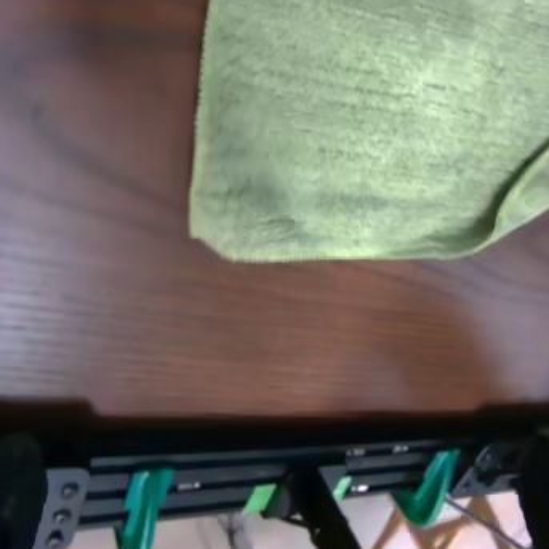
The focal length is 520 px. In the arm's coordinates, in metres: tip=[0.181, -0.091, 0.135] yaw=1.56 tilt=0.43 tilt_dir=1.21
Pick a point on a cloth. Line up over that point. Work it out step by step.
Cloth: at (420, 108)
Where the gripper would land: (127, 163)
Gap right in the picture: about 0.137 m
Gap up in the picture: about 0.007 m
Picture right, in the arm's axes = (cos(yaw), sin(yaw)) = (cos(1.56), sin(1.56)) = (0.011, 1.000)
Picture up, in the arm's axes = (-sin(yaw), cos(yaw)) = (-1.000, 0.011)
Move = gap right * picture right + gap up * picture up = 0.137 * (0.011, 1.000) + 0.007 * (-1.000, 0.011) = (-0.005, 0.137) m
Target = tip + move = (0.181, -0.091) + (-0.005, 0.137) = (0.176, 0.046) m
Distance to move = sqrt((-0.005)^2 + 0.137^2) = 0.137 m
Lined up already (within 0.02 m)? 0.137 >= 0.02, so no
